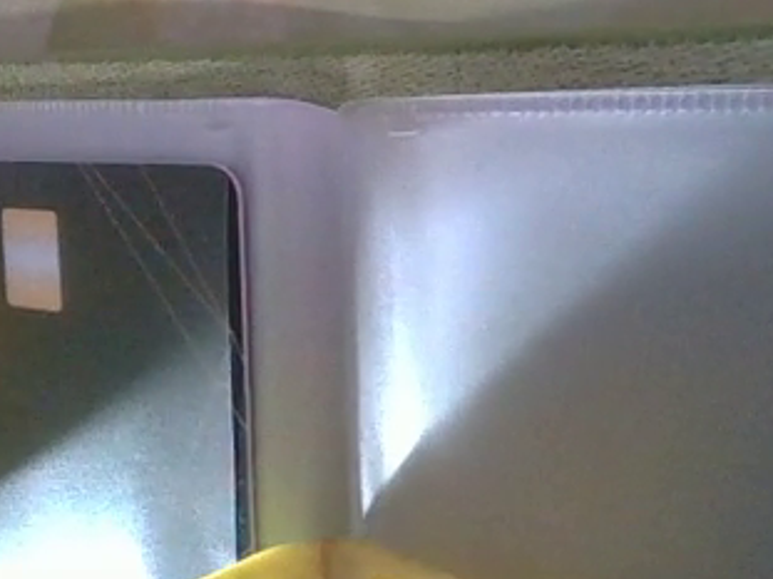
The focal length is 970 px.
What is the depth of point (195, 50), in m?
0.11
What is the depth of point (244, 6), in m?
0.10
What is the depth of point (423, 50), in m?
0.09
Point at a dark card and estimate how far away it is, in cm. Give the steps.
Pixel: (65, 346)
Endpoints: (62, 165), (62, 510)
Apparent span = 510 - 165 = 345 px
True span ≈ 4.0 cm
Distance = focal length × true span / apparent span = 970 × 4.0 / 345 = 11.2 cm
